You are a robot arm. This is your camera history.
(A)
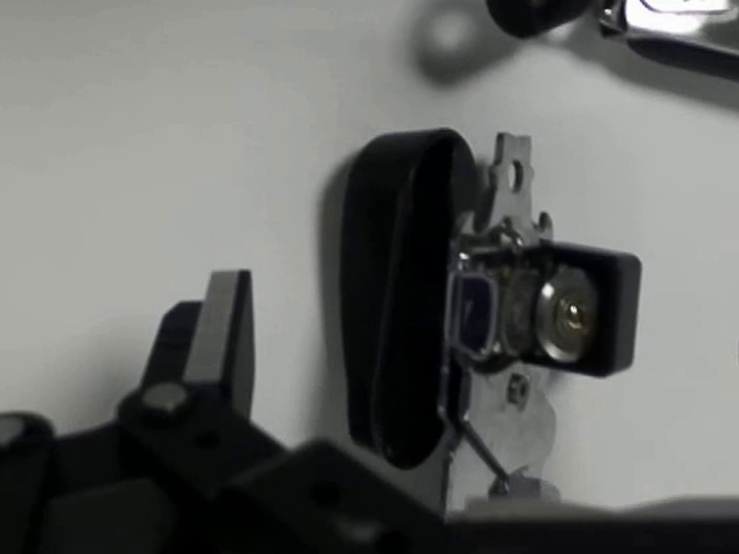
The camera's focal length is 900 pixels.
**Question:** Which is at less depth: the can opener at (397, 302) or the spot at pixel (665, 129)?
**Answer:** the can opener at (397, 302)

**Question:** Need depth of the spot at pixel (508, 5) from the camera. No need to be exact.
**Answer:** 18cm

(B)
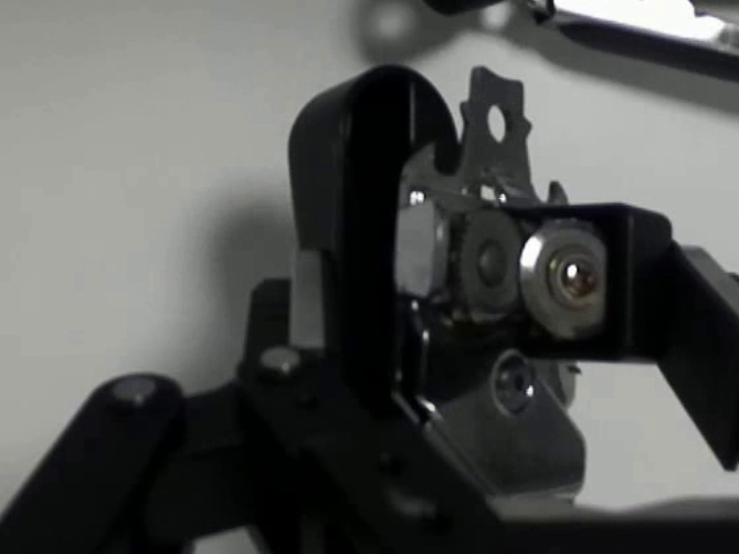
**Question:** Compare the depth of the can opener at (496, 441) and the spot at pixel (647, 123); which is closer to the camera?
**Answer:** the can opener at (496, 441)

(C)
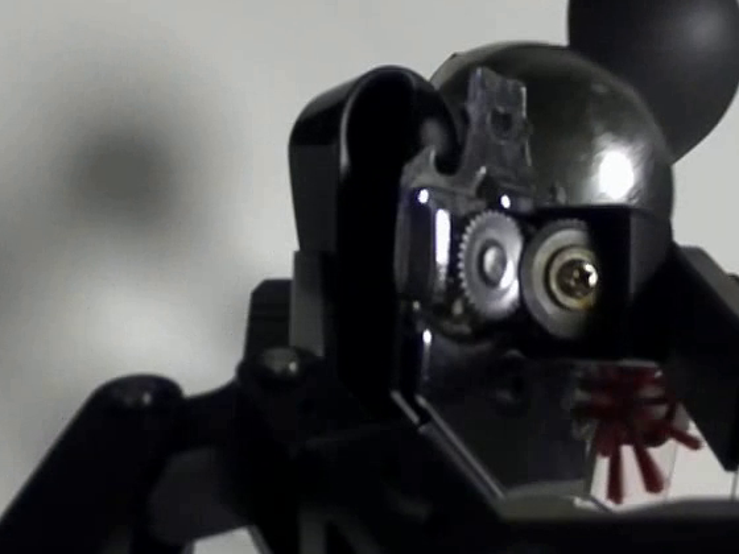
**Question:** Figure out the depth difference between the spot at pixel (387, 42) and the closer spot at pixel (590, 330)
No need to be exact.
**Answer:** 39cm

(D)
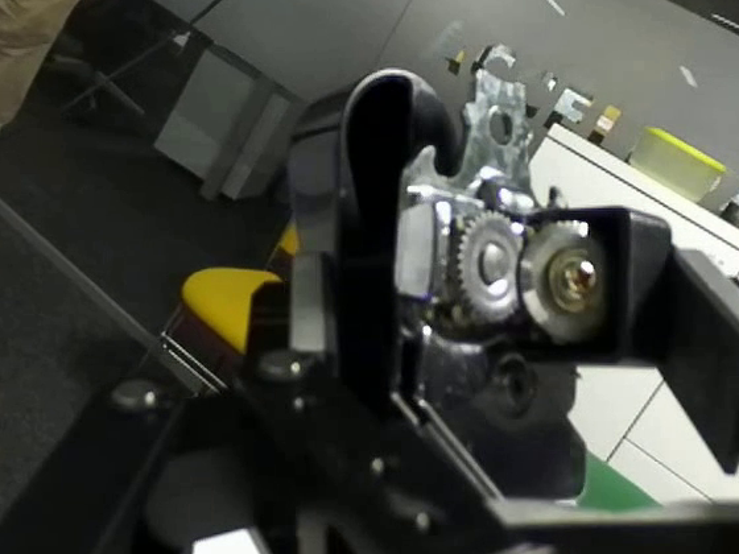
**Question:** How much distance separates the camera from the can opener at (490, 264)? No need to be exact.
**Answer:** 16cm

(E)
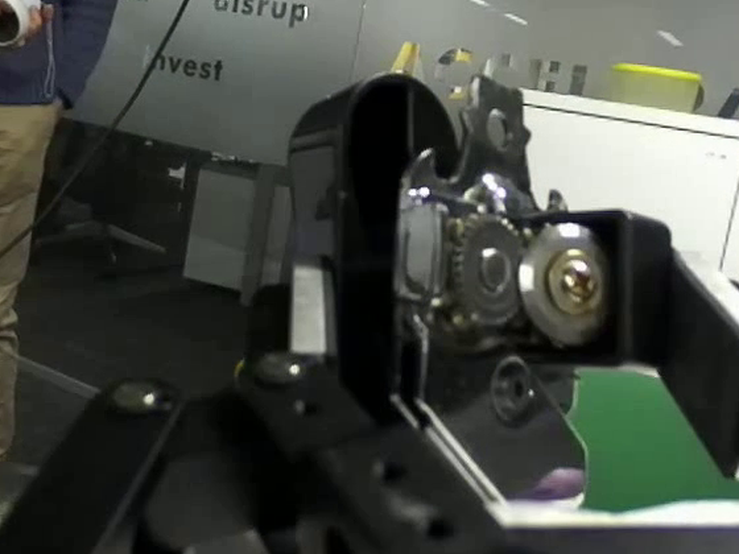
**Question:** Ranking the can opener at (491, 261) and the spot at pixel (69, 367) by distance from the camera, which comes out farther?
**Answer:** the spot at pixel (69, 367)

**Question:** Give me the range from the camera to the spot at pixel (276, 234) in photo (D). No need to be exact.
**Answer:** 426cm

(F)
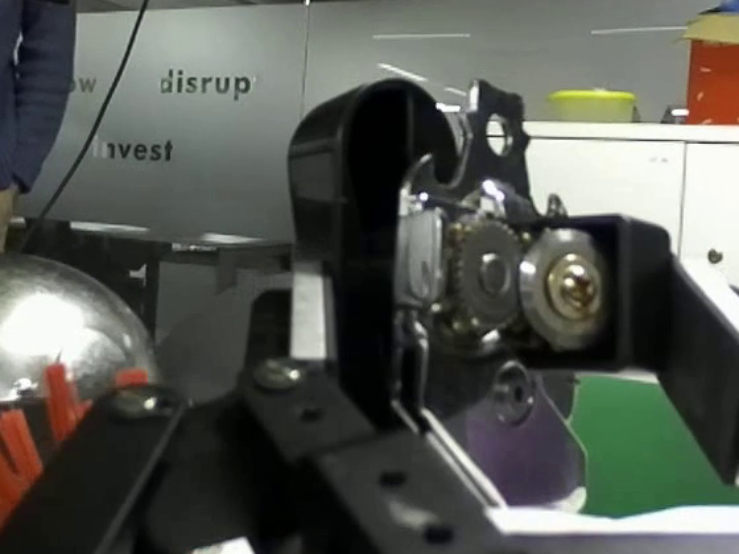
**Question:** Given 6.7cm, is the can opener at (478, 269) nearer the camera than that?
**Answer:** no

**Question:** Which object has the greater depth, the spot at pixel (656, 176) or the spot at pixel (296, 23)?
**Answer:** the spot at pixel (296, 23)

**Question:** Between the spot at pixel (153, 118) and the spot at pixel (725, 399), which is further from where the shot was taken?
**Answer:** the spot at pixel (153, 118)

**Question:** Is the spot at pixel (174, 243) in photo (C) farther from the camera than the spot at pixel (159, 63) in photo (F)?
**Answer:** no

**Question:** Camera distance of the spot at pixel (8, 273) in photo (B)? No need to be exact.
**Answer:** 21cm

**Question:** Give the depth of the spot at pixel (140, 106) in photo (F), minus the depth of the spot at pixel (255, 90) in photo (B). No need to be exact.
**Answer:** 253cm

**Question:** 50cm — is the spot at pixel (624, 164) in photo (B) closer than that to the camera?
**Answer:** yes

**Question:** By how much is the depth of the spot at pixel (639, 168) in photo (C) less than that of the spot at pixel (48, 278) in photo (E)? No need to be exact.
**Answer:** 388cm

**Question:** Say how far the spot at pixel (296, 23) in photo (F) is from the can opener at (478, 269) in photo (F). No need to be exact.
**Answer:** 243cm

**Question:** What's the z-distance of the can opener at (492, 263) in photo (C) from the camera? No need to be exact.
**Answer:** 16cm

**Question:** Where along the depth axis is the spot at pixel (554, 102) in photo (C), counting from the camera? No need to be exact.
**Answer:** 25cm

